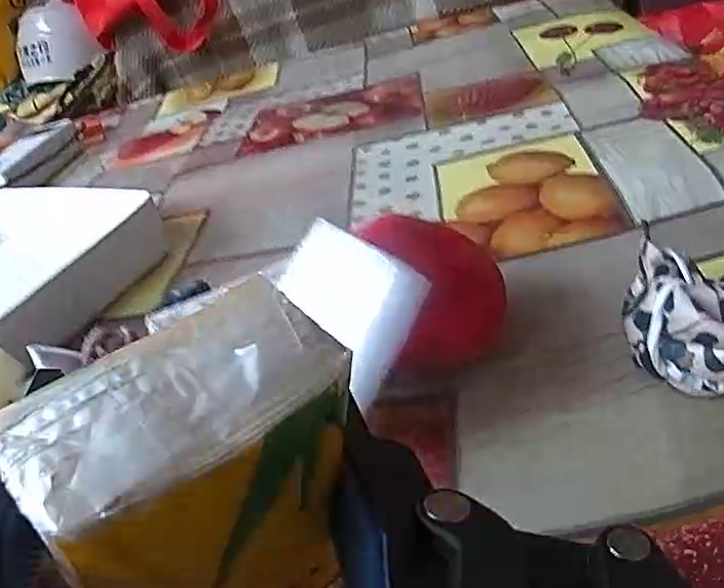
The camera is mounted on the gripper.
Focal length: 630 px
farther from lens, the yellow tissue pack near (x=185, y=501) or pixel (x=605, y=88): pixel (x=605, y=88)
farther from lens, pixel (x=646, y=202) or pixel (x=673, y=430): pixel (x=646, y=202)
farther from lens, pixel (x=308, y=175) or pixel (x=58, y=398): pixel (x=308, y=175)
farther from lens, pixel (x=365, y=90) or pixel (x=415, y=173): pixel (x=365, y=90)
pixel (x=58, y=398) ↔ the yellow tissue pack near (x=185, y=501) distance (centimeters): 2
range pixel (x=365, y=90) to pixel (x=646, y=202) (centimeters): 34
